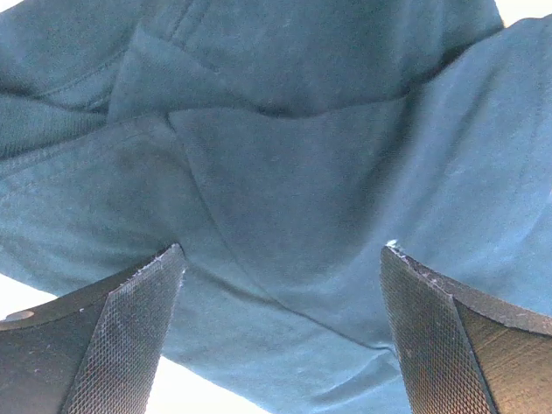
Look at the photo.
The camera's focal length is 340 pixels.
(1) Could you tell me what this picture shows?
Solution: A crumpled dark blue-green piece of fabric lies on a bright white surface, with two dark textured gripper fingers at the lower corners.
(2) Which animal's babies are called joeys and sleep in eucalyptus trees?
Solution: The koala
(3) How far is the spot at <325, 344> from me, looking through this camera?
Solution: 0.190m
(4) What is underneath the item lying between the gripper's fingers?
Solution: A bright white surface
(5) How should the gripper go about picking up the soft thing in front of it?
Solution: Pinch a raised fold of the fabric between the fingers and lift it slowly.
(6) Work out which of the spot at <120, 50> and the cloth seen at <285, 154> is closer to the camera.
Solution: the spot at <120, 50>
